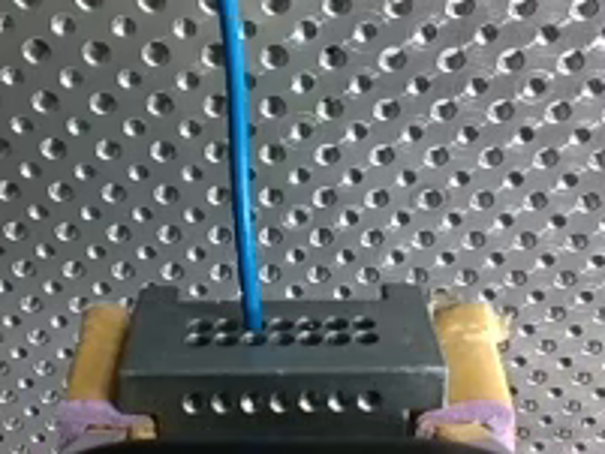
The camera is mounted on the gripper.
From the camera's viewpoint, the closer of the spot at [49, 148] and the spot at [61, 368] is the spot at [49, 148].
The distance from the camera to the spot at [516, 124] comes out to 32 centimeters.
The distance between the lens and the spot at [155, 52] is 31 centimeters.
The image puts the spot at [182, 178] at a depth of 34 centimeters.
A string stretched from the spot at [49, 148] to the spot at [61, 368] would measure 12 centimeters.
